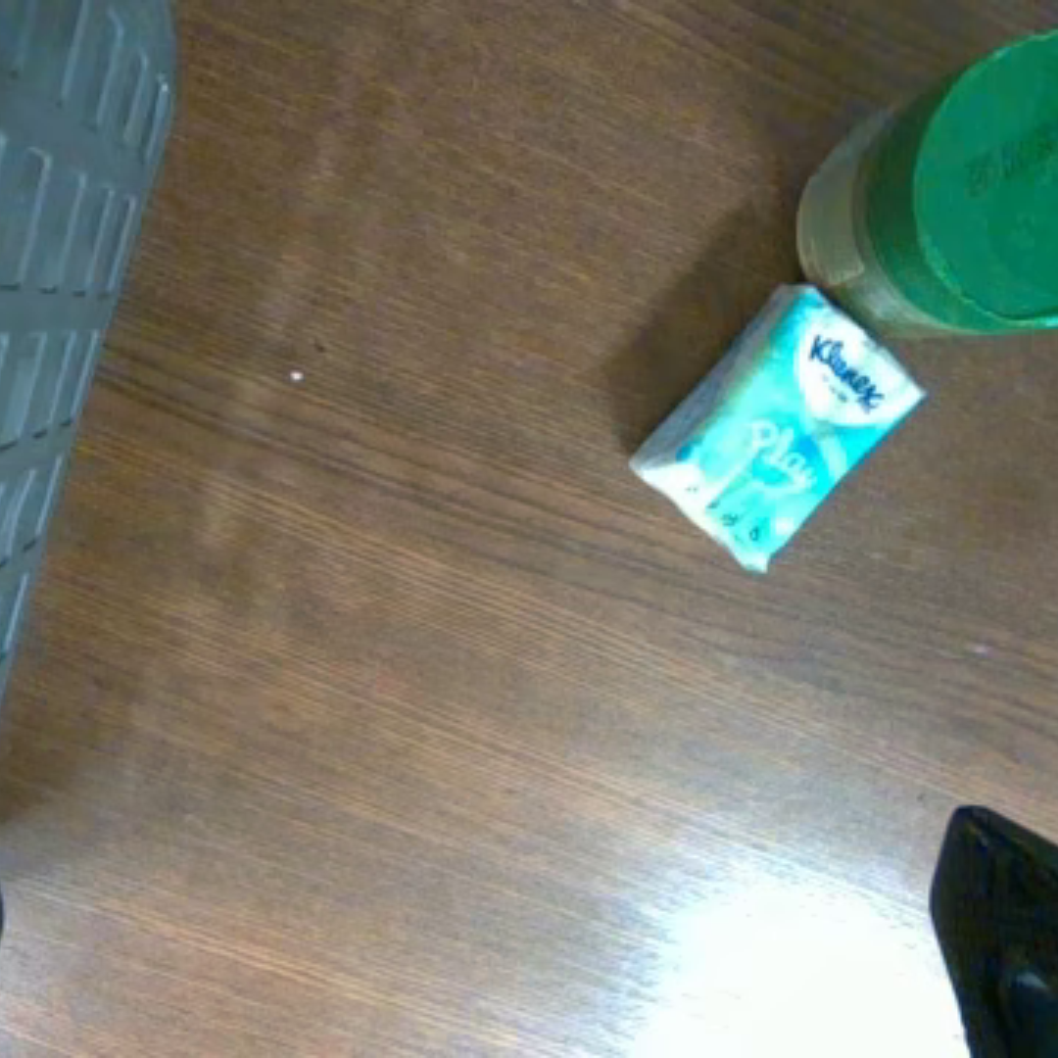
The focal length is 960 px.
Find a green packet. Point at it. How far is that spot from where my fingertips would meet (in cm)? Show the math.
Where the fingertips would meet: at (463, 869), depth: about 9.5 cm
Green packet: at (806, 395), depth: about 27.7 cm
Forward = object depth - fingertip depth = 27.7 - 9.5 = 18.2 cm
Right of the fingertips: about 9.8 cm
Down from the fingertips: about -7.3 cm
Distance = sqrt(forward^2 + right^2 + down^2) = sqrt(18.2^2 + 9.8^2 + (-7.3)^2) = 21.9 cm
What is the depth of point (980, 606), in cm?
32.1
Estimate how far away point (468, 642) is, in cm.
32.5
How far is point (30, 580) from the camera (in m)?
0.296
